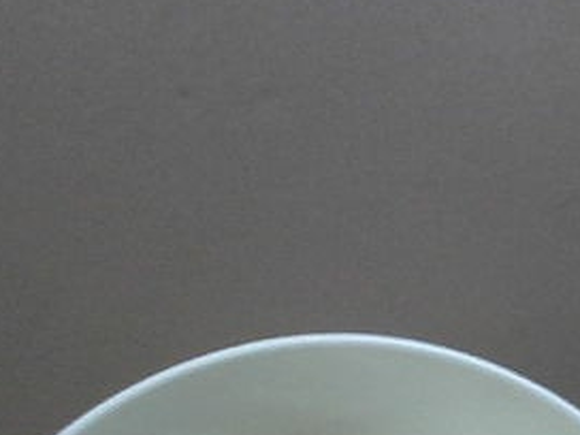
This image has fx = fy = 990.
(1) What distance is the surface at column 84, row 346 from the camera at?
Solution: 18.8 centimeters
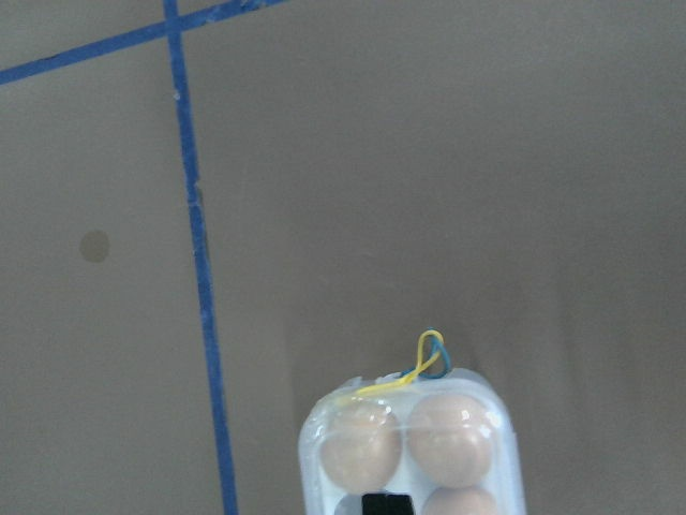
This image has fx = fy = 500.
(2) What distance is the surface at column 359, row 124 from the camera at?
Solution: 29.2 centimeters
